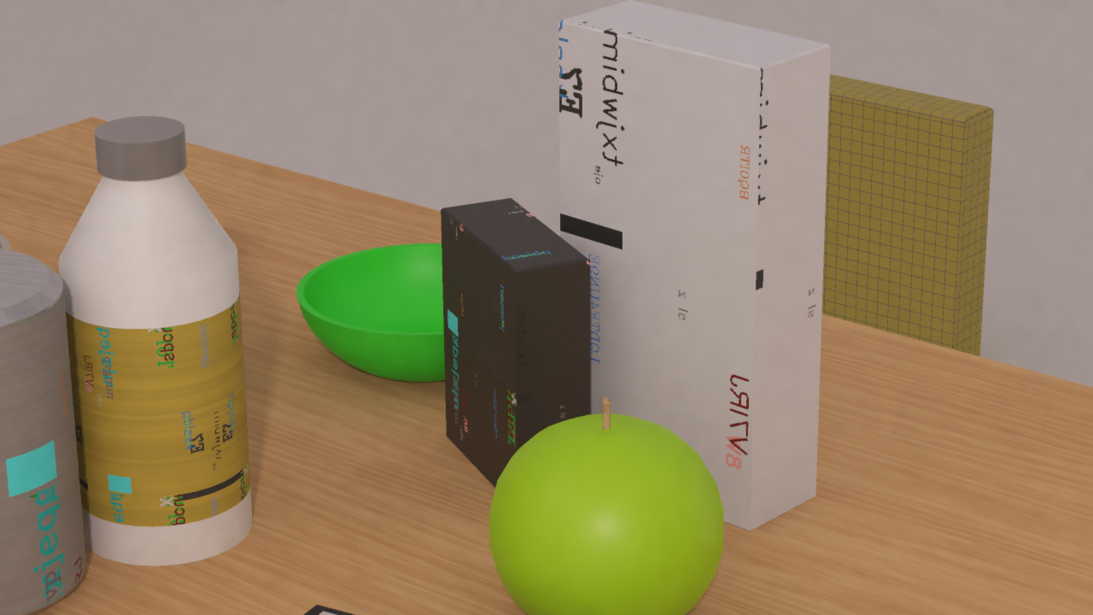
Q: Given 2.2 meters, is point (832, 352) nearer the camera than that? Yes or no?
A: Yes
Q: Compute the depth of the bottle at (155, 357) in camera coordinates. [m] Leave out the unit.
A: 0.866
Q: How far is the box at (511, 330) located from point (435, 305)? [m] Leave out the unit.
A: 0.188
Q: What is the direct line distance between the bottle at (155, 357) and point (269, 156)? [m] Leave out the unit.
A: 2.619
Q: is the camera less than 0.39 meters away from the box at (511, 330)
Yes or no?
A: No
